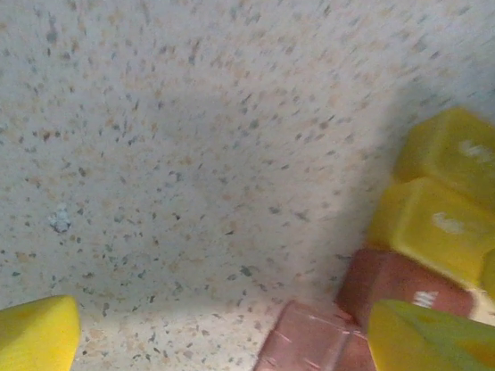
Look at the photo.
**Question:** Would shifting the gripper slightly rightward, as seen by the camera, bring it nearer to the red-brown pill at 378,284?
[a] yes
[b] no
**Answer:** [a]

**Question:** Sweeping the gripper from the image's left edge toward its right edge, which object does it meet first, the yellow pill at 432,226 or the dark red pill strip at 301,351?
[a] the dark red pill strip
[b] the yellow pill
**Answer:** [a]

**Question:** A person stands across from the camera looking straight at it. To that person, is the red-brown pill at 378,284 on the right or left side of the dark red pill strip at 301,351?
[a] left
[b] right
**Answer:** [a]

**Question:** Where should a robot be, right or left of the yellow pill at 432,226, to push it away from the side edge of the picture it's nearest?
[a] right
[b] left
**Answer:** [a]

